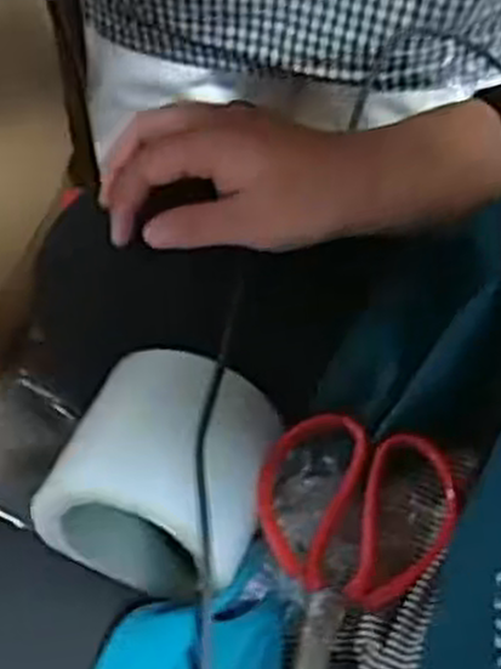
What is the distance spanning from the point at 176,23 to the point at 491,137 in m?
0.321

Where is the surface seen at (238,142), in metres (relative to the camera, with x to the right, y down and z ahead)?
(-0.007, -0.088, 0.444)

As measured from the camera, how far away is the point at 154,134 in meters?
0.468

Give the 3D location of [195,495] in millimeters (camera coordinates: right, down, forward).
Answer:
(-25, 75, 415)

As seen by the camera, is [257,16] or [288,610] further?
[257,16]

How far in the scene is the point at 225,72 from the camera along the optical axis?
0.711 m

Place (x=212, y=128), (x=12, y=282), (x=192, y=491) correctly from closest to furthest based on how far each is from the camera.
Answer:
(x=192, y=491), (x=212, y=128), (x=12, y=282)

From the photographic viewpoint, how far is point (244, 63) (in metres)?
0.698

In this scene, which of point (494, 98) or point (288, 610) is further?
point (494, 98)

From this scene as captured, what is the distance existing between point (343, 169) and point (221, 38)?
0.937ft

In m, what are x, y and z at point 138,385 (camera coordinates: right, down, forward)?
(-0.057, 0.026, 0.456)

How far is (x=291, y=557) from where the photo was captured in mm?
421

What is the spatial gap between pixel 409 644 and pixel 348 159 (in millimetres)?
226

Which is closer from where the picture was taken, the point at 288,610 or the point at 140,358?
the point at 288,610

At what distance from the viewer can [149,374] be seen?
45.9 cm

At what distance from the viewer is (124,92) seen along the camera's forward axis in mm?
749

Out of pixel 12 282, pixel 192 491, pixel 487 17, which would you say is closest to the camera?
pixel 192 491

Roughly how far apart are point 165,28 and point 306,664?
0.482m

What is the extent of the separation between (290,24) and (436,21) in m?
0.099

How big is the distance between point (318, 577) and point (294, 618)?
0.95 inches

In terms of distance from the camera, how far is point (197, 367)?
447mm

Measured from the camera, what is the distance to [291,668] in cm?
40.6

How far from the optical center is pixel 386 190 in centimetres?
44.5
